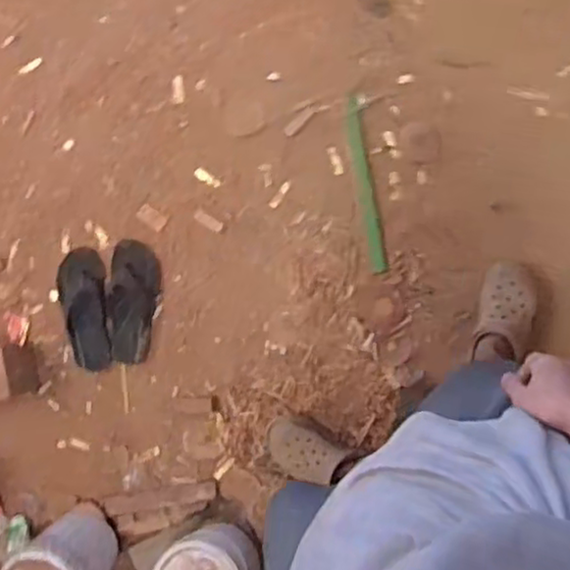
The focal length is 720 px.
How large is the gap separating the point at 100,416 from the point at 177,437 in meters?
0.19

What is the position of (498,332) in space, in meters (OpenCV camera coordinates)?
(0.429, 0.095, 1.453)

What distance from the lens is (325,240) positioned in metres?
1.58

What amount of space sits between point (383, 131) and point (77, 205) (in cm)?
71.3

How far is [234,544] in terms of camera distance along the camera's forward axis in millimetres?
1489

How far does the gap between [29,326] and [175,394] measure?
0.38m

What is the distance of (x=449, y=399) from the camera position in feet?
2.94

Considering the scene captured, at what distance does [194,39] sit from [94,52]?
25.2 cm

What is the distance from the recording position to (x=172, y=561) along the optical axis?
1.39m

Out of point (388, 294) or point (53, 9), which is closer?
point (388, 294)

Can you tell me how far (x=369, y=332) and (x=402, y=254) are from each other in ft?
0.60

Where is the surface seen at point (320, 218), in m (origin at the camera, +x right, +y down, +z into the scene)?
(0.077, -0.147, 1.586)

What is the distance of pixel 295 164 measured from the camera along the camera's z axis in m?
1.60

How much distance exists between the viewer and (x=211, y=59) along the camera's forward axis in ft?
5.33

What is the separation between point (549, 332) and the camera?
1627 millimetres

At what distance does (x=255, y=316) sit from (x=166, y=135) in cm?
45.6

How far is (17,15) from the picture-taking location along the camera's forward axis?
1.71m

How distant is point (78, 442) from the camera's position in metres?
1.65

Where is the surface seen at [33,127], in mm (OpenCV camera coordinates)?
(-591, -371, 1678)
